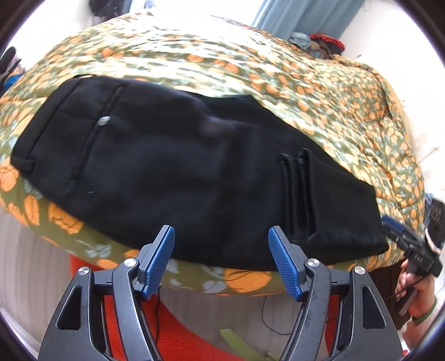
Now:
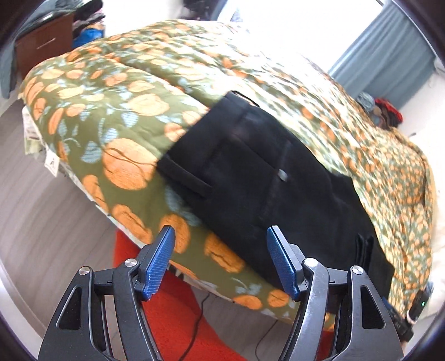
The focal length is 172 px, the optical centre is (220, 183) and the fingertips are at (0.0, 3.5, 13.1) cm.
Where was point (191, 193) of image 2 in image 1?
[26, 172]
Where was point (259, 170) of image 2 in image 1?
[78, 129]
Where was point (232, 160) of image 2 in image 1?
[53, 133]
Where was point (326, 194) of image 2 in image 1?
[192, 118]
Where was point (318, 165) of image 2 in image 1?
[176, 94]
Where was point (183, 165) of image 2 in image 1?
[19, 155]
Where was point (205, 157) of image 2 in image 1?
[34, 142]
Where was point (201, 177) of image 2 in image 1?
[29, 157]
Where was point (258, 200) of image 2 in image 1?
[76, 155]
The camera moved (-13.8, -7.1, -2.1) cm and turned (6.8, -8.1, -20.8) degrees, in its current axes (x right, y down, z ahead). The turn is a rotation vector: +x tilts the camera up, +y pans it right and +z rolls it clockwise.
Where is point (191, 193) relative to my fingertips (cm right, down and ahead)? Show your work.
In image 1: (26, 172)
Lens distortion: too large to triangulate
Depth ~ 13.8 cm
Right of the camera = (x - centre x) * depth / focal length = (191 - 220) * 13.8 / 172 = -2.3 cm
Down from the camera = (y - centre y) * depth / focal length = (193 - 183) * 13.8 / 172 = 0.8 cm
Offset = (right, down, depth) - fingertips = (-2.3, 0.8, 13.8) - (0.0, 3.5, 13.1) = (-2.3, -2.7, 0.7) cm
If I closed now, would that point be between the fingertips? no
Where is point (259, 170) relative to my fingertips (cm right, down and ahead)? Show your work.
In image 1: (78, 129)
Lens distortion: too large to triangulate
Depth ~ 16.6 cm
Right of the camera = (x - centre x) * depth / focal length = (259 - 220) * 16.6 / 172 = 3.8 cm
Down from the camera = (y - centre y) * depth / focal length = (170 - 183) * 16.6 / 172 = -1.3 cm
Offset = (right, down, depth) - fingertips = (3.8, -1.3, 16.6) - (0.0, 3.5, 13.1) = (3.8, -4.8, 3.5) cm
If I closed now, would that point be between the fingertips? no
